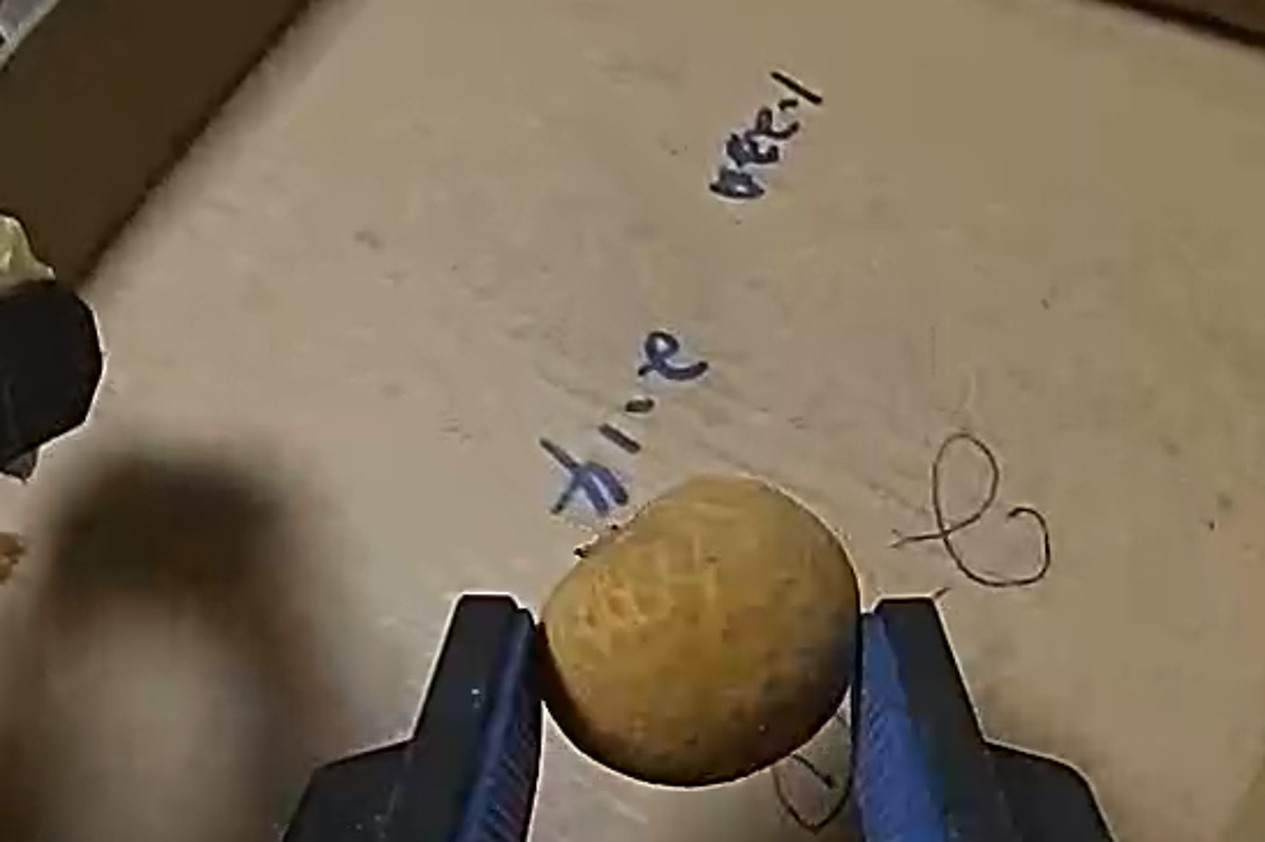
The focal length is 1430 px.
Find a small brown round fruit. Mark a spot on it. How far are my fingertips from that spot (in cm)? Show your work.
Where the fingertips would meet: pixel (698, 667), depth ≈ 12.9 cm
Small brown round fruit: pixel (706, 628), depth ≈ 11.3 cm
Ahead = object depth - fingertip depth = 11.3 - 12.9 = -1.6 cm
Right of the fingertips ≈ 0.1 cm
Down from the fingertips ≈ -0.8 cm
Total distance = sqrt(ahead^2 + right^2 + down^2) = sqrt((-1.6)^2 + 0.1^2 + (-0.8)^2) = 1.8 cm
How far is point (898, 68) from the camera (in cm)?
20.3
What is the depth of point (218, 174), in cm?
22.9
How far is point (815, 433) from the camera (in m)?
0.174
